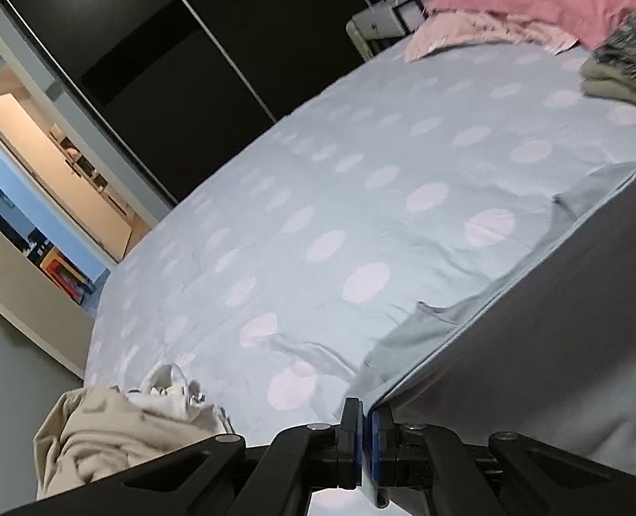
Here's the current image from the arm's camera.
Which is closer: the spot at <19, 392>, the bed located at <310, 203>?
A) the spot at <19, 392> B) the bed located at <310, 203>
B
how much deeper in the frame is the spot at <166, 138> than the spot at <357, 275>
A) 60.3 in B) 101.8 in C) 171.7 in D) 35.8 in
A
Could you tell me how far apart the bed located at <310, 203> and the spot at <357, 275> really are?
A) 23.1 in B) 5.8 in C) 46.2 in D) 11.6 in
D
